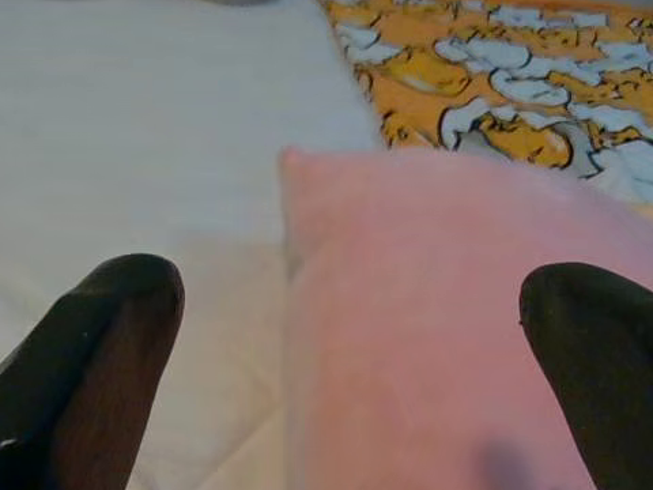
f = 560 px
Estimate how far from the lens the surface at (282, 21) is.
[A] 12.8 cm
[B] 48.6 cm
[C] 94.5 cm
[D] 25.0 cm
[C] 94.5 cm
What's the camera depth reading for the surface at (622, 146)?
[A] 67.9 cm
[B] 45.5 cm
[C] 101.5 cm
[A] 67.9 cm
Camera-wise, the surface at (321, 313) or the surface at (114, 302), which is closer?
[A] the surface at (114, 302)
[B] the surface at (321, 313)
[A] the surface at (114, 302)
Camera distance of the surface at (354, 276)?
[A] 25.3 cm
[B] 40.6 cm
[A] 25.3 cm
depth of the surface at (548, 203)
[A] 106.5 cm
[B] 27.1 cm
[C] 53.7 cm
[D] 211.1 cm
[B] 27.1 cm
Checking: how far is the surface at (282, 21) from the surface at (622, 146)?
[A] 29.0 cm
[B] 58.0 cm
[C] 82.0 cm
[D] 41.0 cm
[B] 58.0 cm
